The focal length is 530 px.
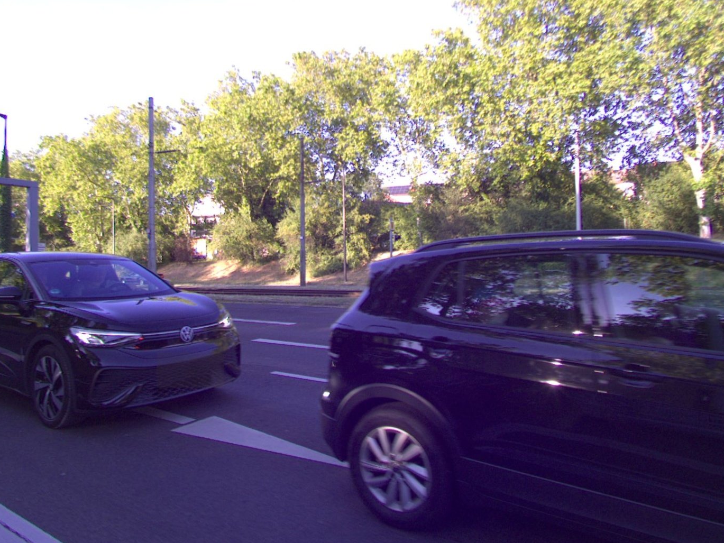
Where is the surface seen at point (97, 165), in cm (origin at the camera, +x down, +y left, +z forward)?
(-1223, 3150, 6124)

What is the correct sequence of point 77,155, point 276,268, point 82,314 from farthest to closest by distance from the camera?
point 77,155
point 276,268
point 82,314

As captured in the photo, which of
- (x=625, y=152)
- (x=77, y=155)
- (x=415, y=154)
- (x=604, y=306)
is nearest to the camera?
(x=604, y=306)

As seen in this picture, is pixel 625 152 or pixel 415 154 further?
pixel 415 154

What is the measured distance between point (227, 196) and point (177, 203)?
6088 millimetres

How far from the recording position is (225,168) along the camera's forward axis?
57853 mm

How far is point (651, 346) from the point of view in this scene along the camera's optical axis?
2.92 meters

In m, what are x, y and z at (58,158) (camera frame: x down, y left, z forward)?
(-12.37, 34.32, 57.90)

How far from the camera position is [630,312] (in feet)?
11.4

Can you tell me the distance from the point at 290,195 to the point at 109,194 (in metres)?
23.6

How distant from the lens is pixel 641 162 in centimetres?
4635

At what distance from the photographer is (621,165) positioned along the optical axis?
132 ft

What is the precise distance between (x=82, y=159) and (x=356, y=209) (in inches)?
1346

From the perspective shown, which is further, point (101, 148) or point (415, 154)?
point (101, 148)

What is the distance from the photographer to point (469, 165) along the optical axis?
46.0 metres

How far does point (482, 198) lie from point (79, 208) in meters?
54.6

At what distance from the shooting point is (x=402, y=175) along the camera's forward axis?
46.1m

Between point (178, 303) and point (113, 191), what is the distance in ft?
211

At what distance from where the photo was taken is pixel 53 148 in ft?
200

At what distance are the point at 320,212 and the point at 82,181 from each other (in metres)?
31.6

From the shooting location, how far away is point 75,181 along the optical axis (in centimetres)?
6915

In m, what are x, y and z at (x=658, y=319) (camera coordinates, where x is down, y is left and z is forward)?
(0.29, -1.89, 3.45)

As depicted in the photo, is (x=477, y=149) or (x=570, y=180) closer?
(x=477, y=149)
